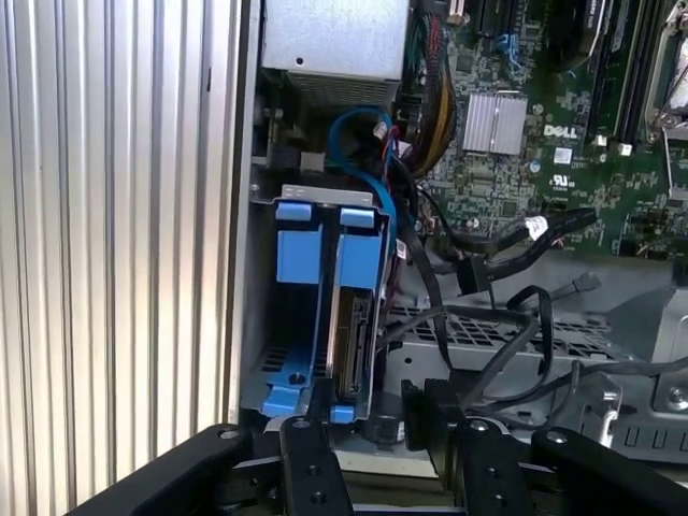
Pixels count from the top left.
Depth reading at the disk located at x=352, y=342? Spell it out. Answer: two hundred twenty-five millimetres
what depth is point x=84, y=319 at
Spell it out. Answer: three hundred eighty-six millimetres
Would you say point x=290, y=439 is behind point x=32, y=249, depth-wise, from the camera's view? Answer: no
